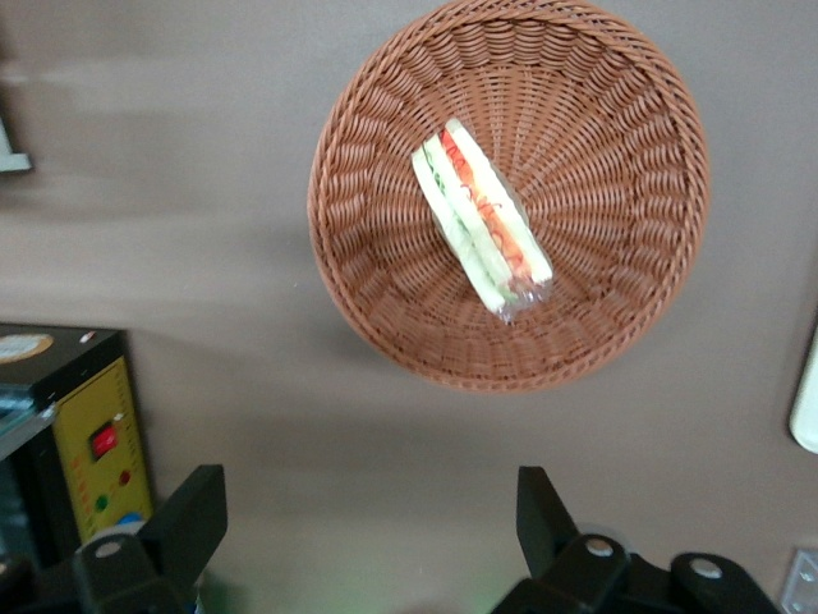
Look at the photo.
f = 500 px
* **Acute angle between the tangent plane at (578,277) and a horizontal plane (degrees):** 3
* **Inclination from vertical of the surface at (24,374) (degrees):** 2
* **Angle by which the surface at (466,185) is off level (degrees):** 44
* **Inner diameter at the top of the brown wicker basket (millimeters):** 273
